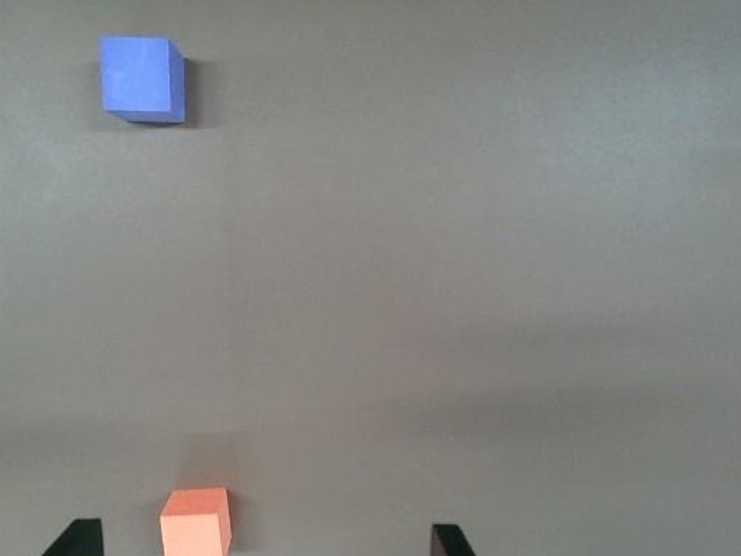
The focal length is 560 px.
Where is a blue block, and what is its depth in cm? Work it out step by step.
Location: (140, 68)
Endpoints: (142, 38), (142, 121)
Apparent span = 121 - 38 = 83 px
Real span ≈ 6.9 cm
Depth = focal length × real span / apparent span = 560 × 6.9 / 83 = 46.6 cm
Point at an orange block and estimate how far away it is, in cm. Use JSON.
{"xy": [194, 516], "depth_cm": 57.1}
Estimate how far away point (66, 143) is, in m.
0.548
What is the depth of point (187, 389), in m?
0.602
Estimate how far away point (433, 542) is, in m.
0.145
